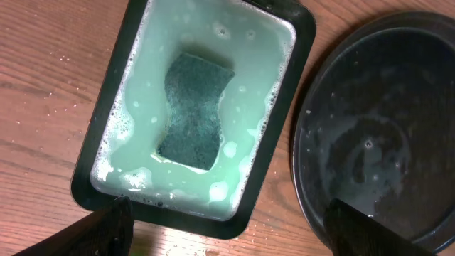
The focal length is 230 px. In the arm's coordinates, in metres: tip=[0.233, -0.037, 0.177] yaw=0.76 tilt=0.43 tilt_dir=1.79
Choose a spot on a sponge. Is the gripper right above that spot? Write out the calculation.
Sponge: at (195, 110)
Going straight down, the gripper lands at: (193, 145)
Gap right in the image ≈ 0.003 m
Gap up in the image ≈ 0.038 m
Image right, in the arm's axes = (cos(yaw), sin(yaw)) = (cos(0.76), sin(0.76)) = (0.725, 0.689)
Image up, in the arm's axes = (-sin(yaw), cos(yaw)) = (-0.689, 0.725)
Move = gap right * image right + gap up * image up = 0.003 * (0.725, 0.689) + 0.038 * (-0.689, 0.725) = (-0.024, 0.030) m
Target = tip + move = (0.233, -0.037) + (-0.024, 0.030) = (0.209, -0.007) m
Length of the move = sqrt((-0.024)^2 + 0.030^2) = 0.038 m
Lined up (within 0.02 m)? 0.038 >= 0.02, so no
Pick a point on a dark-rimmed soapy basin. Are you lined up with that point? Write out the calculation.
Dark-rimmed soapy basin: at (106, 142)
Going straight down, the gripper lands at: (193, 145)
Gap right in the image ≈ -0.092 m
Gap up in the image ≈ 0.002 m
Image right, in the arm's axes = (cos(yaw), sin(yaw)) = (cos(0.76), sin(0.76)) = (0.725, 0.689)
Image up, in the arm's axes = (-sin(yaw), cos(yaw)) = (-0.689, 0.725)
Move = gap right * image right + gap up * image up = -0.092 * (0.725, 0.689) + 0.002 * (-0.689, 0.725) = (-0.068, -0.062) m
Target = tip + move = (0.233, -0.037) + (-0.068, -0.062) = (0.165, -0.099) m
Length of the move = sqrt((-0.068)^2 + (-0.062)^2) = 0.092 m
Lined up (within 0.02 m)? 0.092 >= 0.02, so no
